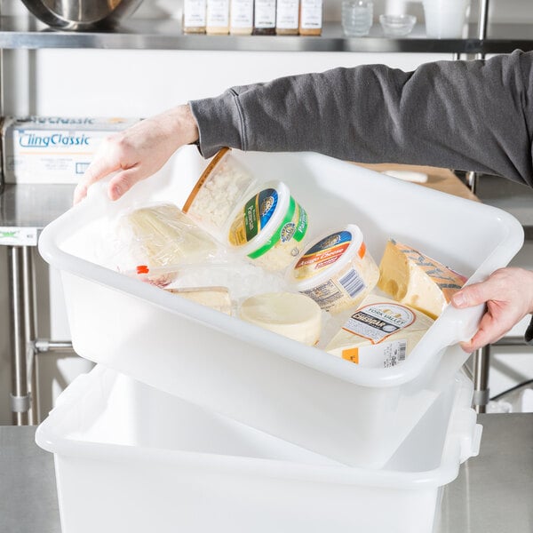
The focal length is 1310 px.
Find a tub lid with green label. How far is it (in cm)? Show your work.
Pixel: (260, 218)
Edges: (239, 248), (284, 184)
Size in the image = sqrt((284 - 239)^2 + (248 - 184)^2) = 78 px
Actual size: about 10.0 cm
Distance from the camera = focal length * actual size / size in the image = 1310 * 10.0 / 78 = 167.9 cm
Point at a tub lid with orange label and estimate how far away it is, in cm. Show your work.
Pixel: (328, 256)
Edges: (291, 282), (361, 233)
Size in the image = sqrt((361 - 291)^2 + (282 - 233)^2) = 85 px
Actual size: about 10.7 cm
Distance from the camera = focal length * actual size / size in the image = 1310 * 10.7 / 85 = 164.9 cm
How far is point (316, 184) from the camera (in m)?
1.756
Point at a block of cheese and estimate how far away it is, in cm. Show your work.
Pixel: (379, 333)
Edges: (326, 350), (430, 318)
Size in the image = sqrt((430 - 326)^2 + (350 - 318)^2) = 109 px
Actual size: about 12.1 cm
Distance from the camera = focal length * actual size / size in the image = 1310 * 12.1 / 109 = 145.4 cm
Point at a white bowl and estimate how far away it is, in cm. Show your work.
Pixel: (397, 25)
Edges: (381, 26), (415, 23)
Size in the image = sqrt((415 - 381)^2 + (26 - 23)^2) = 34 px
Actual size: about 7.6 cm
Distance from the camera = focal length * actual size / size in the image = 1310 * 7.6 / 34 = 292.8 cm
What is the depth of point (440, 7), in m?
2.891
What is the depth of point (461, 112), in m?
1.861
